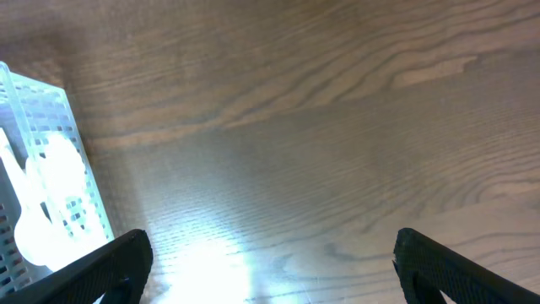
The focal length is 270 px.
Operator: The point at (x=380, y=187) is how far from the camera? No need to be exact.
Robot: approx. 36 cm
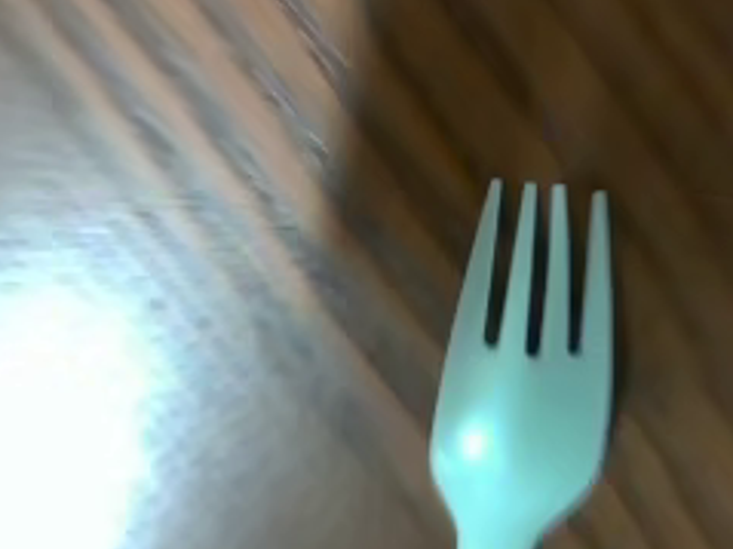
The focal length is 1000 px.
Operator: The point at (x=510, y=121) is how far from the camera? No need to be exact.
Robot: approx. 15 cm
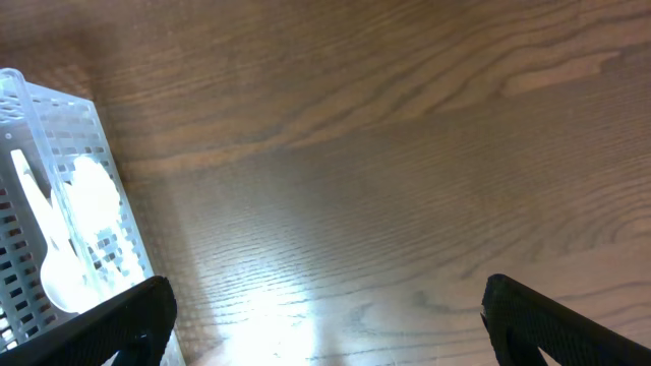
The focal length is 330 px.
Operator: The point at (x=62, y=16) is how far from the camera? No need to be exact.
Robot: approx. 31 cm
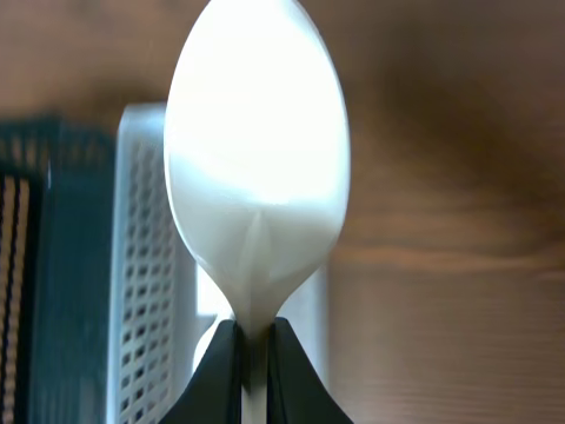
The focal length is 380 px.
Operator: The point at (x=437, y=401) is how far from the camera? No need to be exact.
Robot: approx. 29 cm
